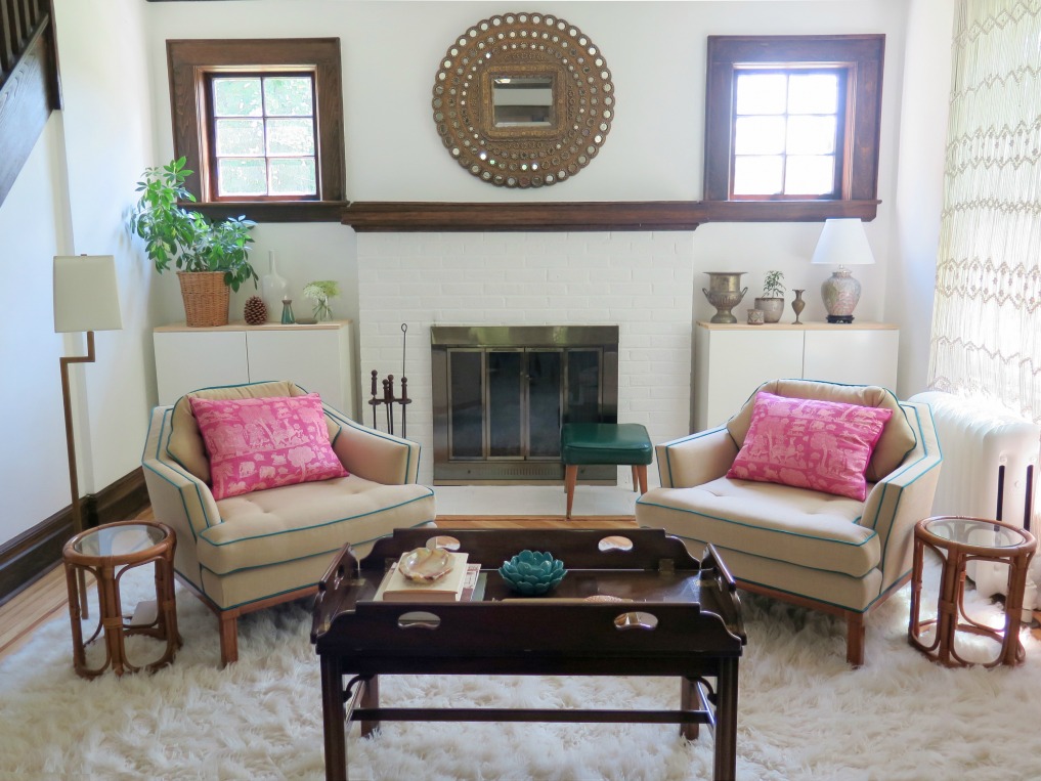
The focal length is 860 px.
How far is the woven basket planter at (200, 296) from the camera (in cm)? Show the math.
Edges: (203, 271), (203, 327)
Real size ≈ 29.0 cm
Apparent size = 327 − 271 = 56 px
Distance = focal length × real size ÷ apparent size = 860 × 29.0 ÷ 56 = 445.4 cm
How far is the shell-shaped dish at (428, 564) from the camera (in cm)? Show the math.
Edges: (398, 564), (452, 564)
Real size ≈ 14.0 cm
Apparent size = 452 − 398 = 54 px
Distance = focal length × real size ÷ apparent size = 860 × 14.0 ÷ 54 = 223.0 cm
